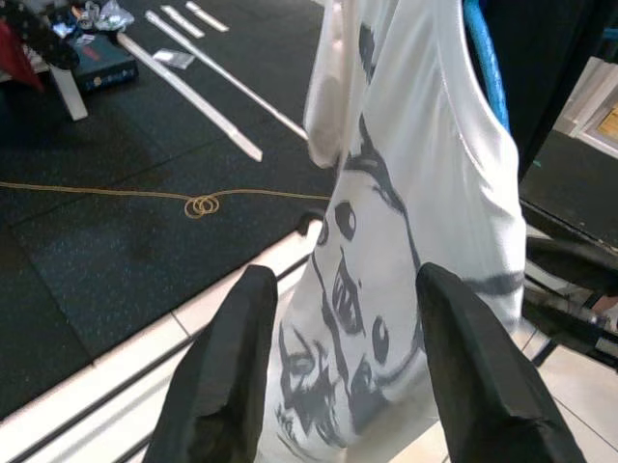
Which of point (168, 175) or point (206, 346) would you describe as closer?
point (206, 346)

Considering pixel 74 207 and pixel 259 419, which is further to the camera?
pixel 74 207

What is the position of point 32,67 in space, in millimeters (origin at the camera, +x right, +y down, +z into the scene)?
(-616, -364, 872)

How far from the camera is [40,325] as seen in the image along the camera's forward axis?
0.786m

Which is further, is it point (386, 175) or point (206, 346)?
point (386, 175)

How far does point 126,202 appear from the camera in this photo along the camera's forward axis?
1.015 metres

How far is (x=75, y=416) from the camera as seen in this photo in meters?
0.705

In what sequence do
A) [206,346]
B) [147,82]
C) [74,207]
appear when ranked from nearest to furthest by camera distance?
1. [206,346]
2. [74,207]
3. [147,82]

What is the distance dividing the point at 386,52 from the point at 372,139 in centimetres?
6.4

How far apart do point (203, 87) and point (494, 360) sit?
1.453 m

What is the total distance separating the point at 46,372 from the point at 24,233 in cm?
36.2

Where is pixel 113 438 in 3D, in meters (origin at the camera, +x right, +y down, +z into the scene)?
(-0.346, 0.370, 0.690)

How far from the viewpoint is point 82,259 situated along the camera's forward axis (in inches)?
35.04

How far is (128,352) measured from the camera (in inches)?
31.07

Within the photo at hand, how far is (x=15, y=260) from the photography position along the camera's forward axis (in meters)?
0.867

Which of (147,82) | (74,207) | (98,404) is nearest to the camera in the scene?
(98,404)

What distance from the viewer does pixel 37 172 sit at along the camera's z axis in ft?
3.416

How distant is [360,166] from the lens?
31.9 cm

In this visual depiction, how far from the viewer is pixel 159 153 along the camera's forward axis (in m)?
1.142

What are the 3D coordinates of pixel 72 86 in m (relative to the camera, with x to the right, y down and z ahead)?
(-0.659, -0.402, 1.090)

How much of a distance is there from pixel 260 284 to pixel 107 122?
1.301m

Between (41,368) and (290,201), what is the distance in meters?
0.670
